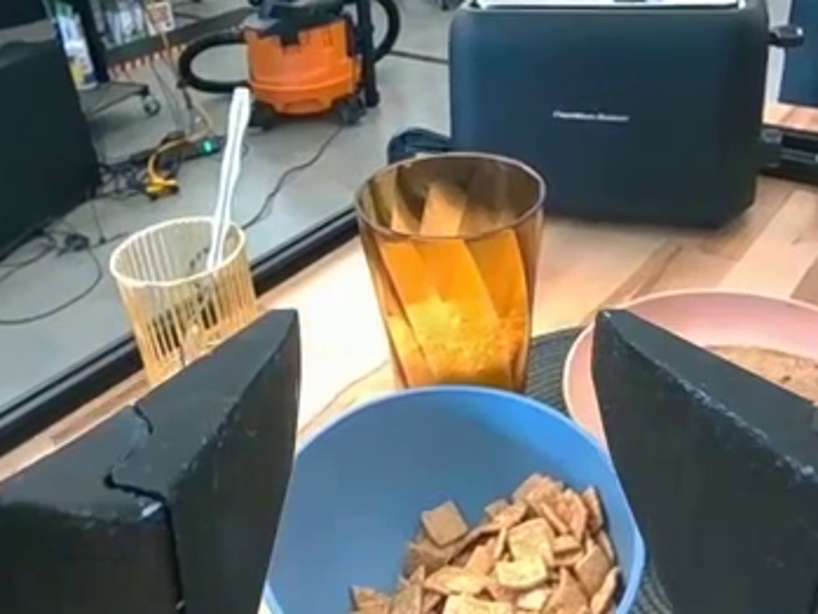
- Does the brown toast slice have to shift right or left so it's in the horizontal middle of the photo?
- left
- Toward the brown toast slice: must the amber tumbler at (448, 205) shift left or right in the frame?
- right
- What displacement of the bowl at (448, 444), in camera-frame left/right, up/down and forward/back, would make it coincide with the brown toast slice at (802, 366)?
- right by 21.6 cm, up by 2.1 cm, forward by 7.7 cm
- If the fingers spread to 4 cm, is the amber tumbler too wide for them?
- yes
